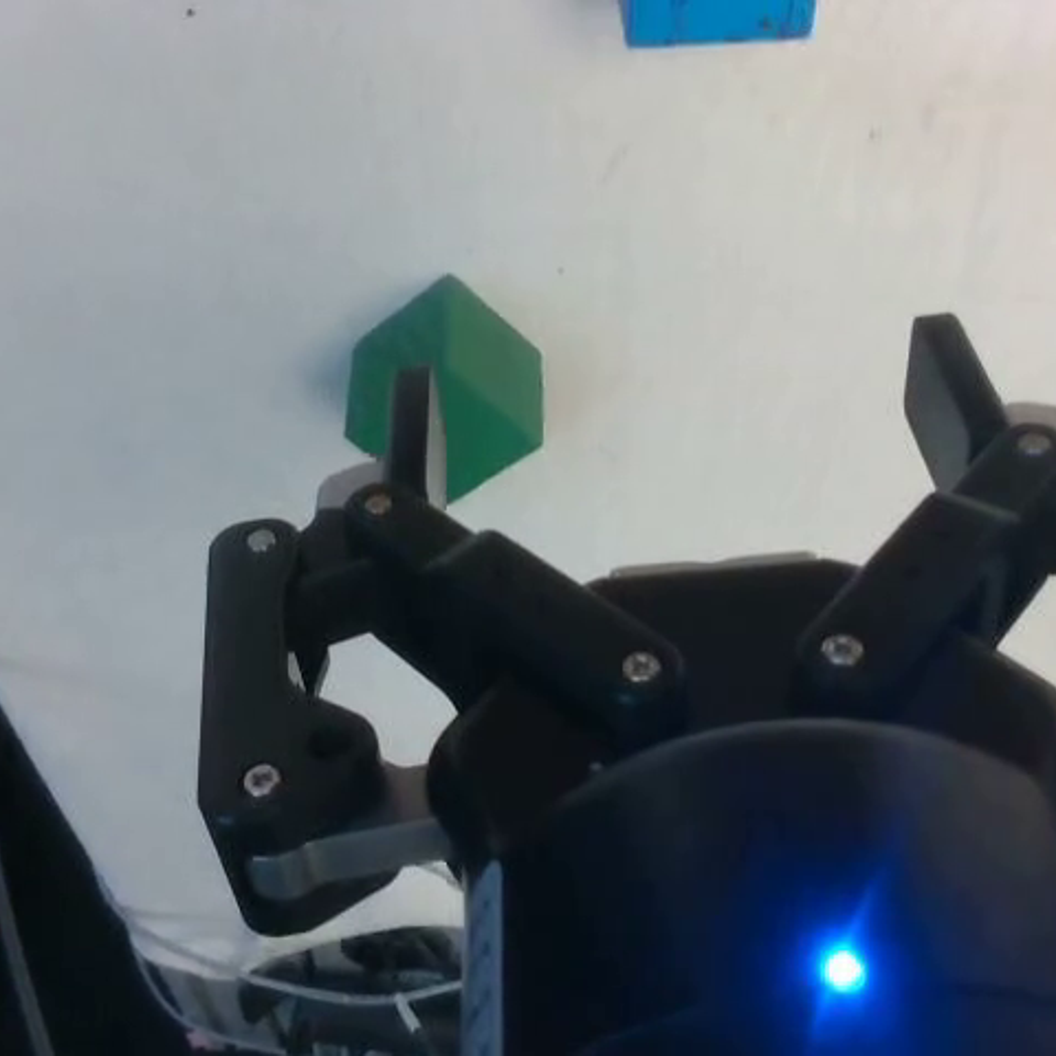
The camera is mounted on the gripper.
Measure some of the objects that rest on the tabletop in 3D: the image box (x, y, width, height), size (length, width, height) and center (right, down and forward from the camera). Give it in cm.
1. green block: [345, 275, 198, 227]; [5.5, 4.8, 5.2]; [-3.0, -5.3, 47.2] cm

